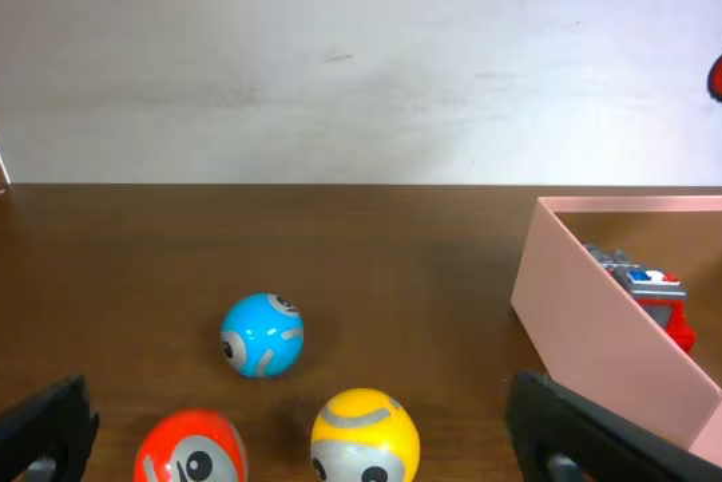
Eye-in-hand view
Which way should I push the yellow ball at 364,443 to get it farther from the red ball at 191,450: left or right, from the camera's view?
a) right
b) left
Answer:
a
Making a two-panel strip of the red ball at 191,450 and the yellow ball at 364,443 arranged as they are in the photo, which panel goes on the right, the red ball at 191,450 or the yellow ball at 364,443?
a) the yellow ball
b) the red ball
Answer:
a
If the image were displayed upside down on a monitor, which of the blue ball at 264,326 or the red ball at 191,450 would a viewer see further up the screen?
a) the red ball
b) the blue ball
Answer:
a
